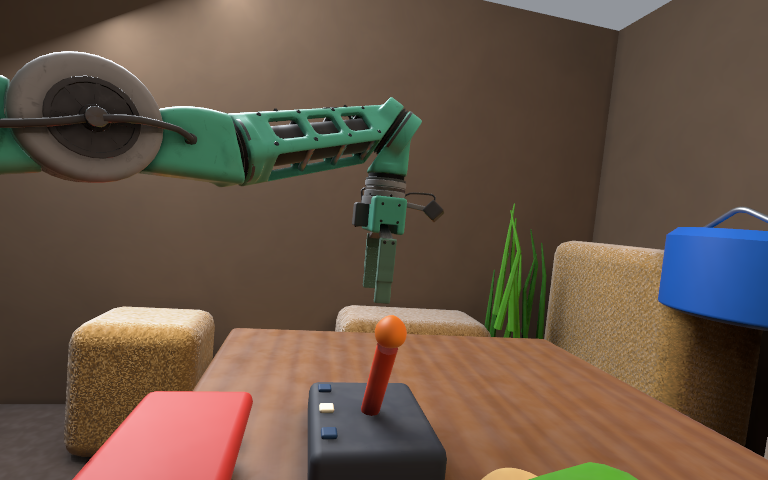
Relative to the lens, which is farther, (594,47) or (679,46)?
(594,47)

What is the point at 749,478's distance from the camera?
1.661 feet

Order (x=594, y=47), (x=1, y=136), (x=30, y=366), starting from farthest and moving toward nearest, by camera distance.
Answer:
(x=594, y=47) > (x=30, y=366) > (x=1, y=136)

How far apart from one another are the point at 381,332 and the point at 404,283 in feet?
5.958

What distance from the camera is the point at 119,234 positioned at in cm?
190.1

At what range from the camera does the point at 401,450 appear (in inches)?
16.20

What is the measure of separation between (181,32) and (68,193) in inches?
37.47

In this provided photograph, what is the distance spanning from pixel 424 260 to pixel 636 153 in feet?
4.348

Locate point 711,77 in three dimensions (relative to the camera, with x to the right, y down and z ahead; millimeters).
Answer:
(1512, -750, 1775)

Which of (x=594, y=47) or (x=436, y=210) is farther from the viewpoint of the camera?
(x=594, y=47)

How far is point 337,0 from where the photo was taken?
6.626 feet

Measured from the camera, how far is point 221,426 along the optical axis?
1.161ft

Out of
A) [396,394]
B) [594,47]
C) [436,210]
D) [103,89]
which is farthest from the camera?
[594,47]

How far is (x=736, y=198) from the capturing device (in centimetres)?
162.8

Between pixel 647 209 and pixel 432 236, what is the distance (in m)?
1.147

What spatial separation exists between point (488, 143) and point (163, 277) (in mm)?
1909

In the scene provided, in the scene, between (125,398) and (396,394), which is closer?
(396,394)

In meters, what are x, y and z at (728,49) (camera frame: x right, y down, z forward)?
(1.534, -0.848, 1.711)

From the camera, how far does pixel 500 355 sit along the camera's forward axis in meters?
0.905

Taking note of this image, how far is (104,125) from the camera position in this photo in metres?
0.297

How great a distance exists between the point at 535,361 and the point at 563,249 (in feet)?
4.091

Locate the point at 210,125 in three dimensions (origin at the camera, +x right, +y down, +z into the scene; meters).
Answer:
(-0.169, -0.111, 0.373)

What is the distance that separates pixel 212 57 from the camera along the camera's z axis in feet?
6.311
